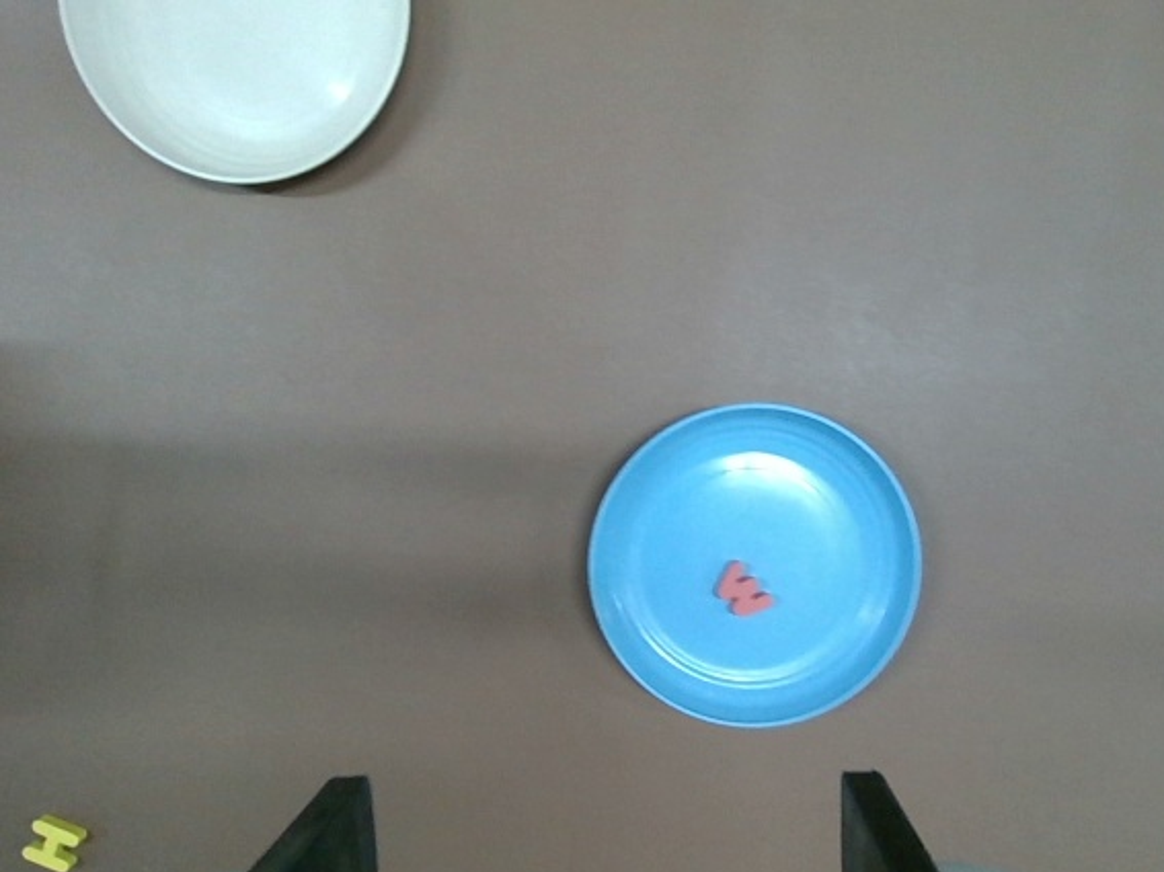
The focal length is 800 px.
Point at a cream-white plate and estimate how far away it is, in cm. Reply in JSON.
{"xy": [235, 91], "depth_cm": 46.9}
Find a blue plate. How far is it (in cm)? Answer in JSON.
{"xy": [754, 552], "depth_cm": 49.2}
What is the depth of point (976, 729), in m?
0.508
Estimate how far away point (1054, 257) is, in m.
0.475
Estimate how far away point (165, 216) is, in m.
0.482
